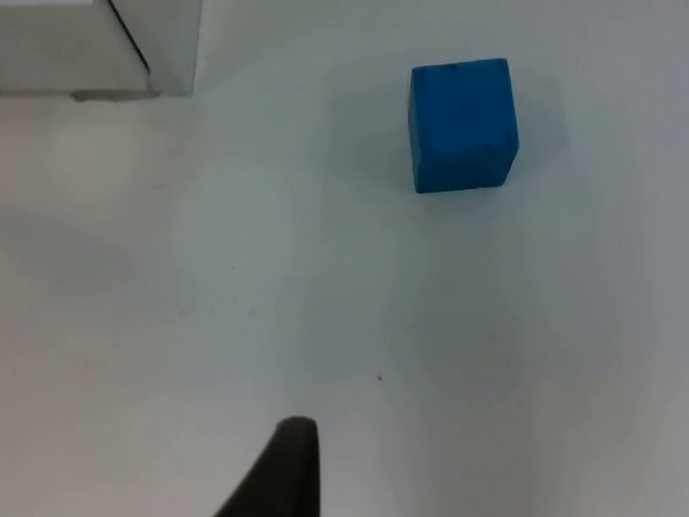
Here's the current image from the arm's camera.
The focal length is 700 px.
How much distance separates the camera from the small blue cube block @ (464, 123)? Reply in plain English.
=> From where the picture was taken, the small blue cube block @ (464, 123) is about 14 in away.
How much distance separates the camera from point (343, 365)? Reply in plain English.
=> From where the picture was taken, point (343, 365) is about 14 in away.
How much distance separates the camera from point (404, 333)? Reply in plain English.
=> From where the picture was taken, point (404, 333) is about 14 in away.
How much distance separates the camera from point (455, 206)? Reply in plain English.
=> From where the picture was taken, point (455, 206) is about 15 in away.
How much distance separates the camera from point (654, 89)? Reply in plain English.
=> From where the picture was taken, point (654, 89) is about 16 in away.
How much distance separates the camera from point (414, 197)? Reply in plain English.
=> From where the picture was taken, point (414, 197) is about 15 in away.
